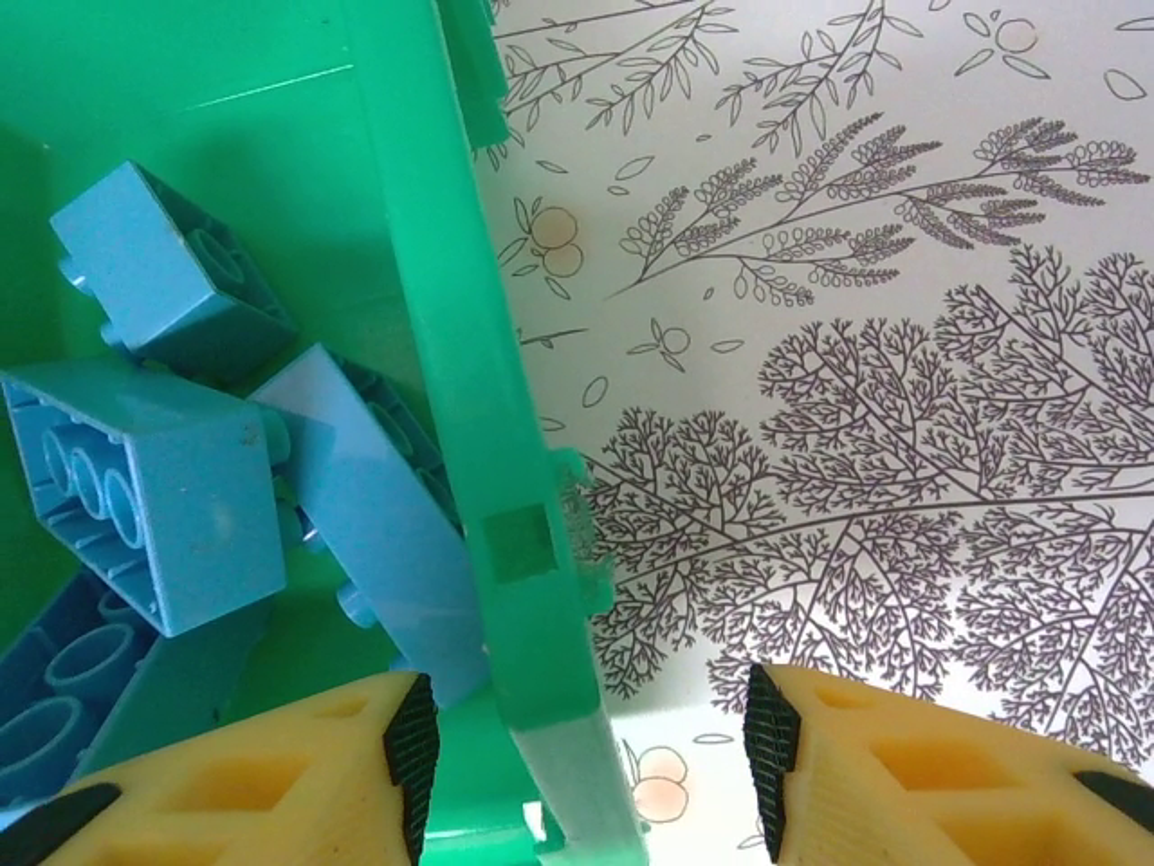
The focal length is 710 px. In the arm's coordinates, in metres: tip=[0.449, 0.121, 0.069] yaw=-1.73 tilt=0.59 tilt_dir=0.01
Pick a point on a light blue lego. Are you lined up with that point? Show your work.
Light blue lego: at (363, 497)
Spot straight below the gripper: (591, 700)
Offset right in the image ~ -0.038 m
Offset up in the image ~ 0.028 m
Image right, in the arm's axes = (cos(yaw), sin(yaw)) = (cos(-1.73), sin(-1.73)) = (-0.159, -0.987)
Image up, in the arm's axes = (-sin(yaw), cos(yaw)) = (0.987, -0.159)
Move = offset right * image right + offset up * image up = -0.038 * (-0.159, -0.987) + 0.028 * (0.987, -0.159) = (0.034, 0.033) m
Goal = tip + move = (0.449, 0.121) + (0.034, 0.033) = (0.483, 0.154) m
Distance to move = sqrt(0.034**2 + 0.033**2) = 0.047 m
Lined up (within 0.02 m)? 0.047 >= 0.02, so no
